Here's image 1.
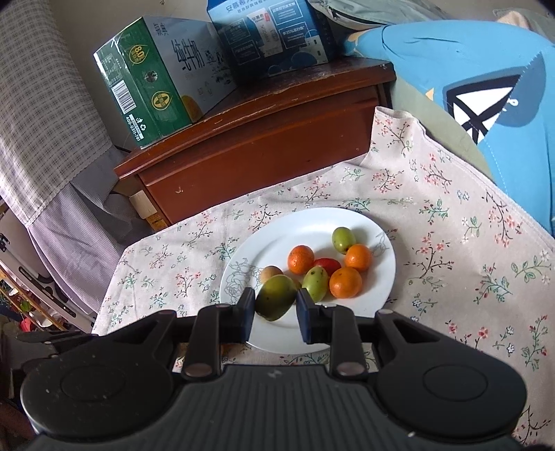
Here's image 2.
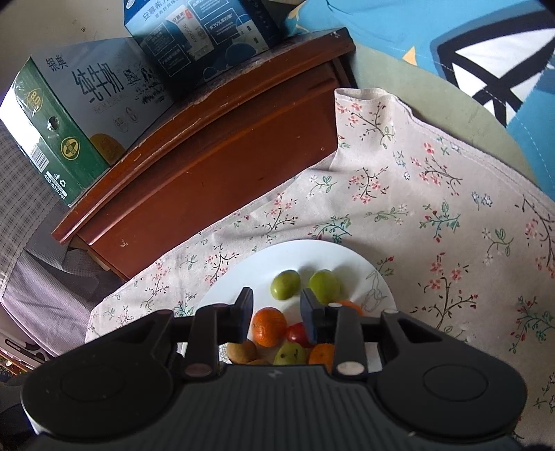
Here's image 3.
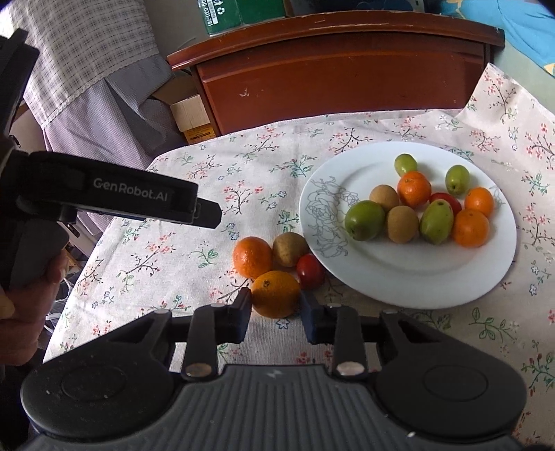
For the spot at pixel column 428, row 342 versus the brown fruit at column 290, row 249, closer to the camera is the spot at pixel column 428, row 342.
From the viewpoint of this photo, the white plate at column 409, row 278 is 16.4 cm away.
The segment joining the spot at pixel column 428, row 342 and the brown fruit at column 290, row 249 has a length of 13.6 cm.
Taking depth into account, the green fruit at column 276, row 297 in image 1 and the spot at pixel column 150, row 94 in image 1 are 35.9 cm apart.
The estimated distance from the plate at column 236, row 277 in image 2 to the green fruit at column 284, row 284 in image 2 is 6.6 cm.
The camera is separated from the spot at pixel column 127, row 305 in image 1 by 37.5 cm.
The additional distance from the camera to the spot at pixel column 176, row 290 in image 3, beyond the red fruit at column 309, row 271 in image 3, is 3.6 cm.
